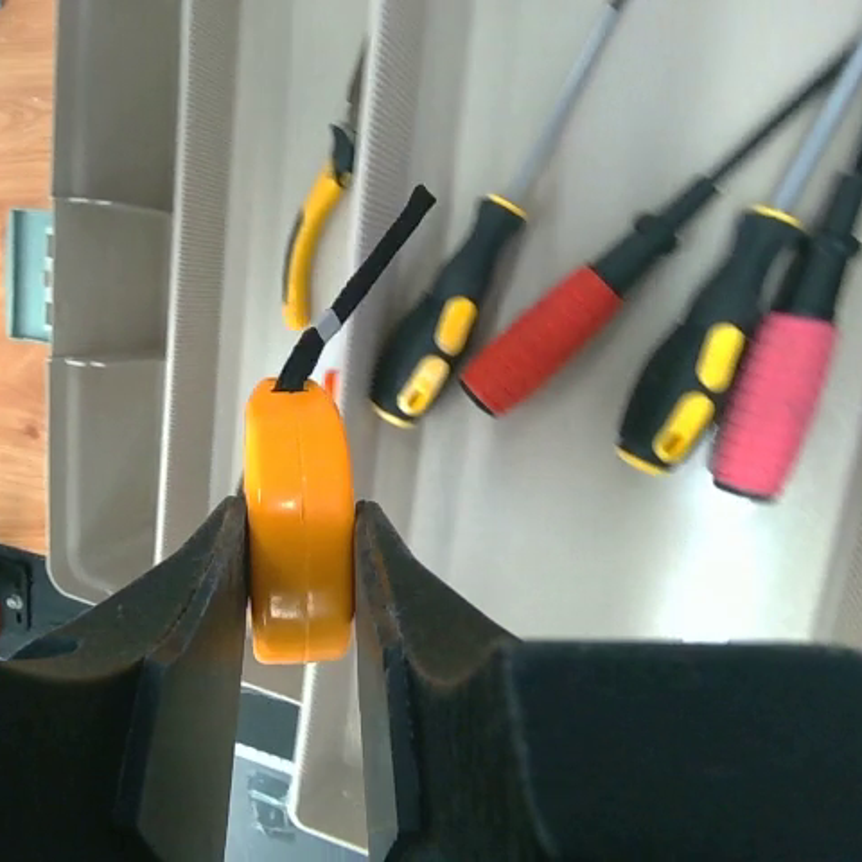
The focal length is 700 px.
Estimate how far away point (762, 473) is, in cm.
20.5
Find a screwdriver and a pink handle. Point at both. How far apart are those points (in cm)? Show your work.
Screwdriver: at (430, 340), depth: about 23.8 cm
Pink handle: at (776, 394), depth: about 20.1 cm
Difference across the image: about 9.8 cm
Depth difference = 23.8 - 20.1 = 3.7 cm
Distance = sqrt(difference across the image^2 + depth difference^2) = sqrt(9.8^2 + 3.7^2) = 10.5 cm
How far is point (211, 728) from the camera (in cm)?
9.4
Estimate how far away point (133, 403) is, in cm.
51.6
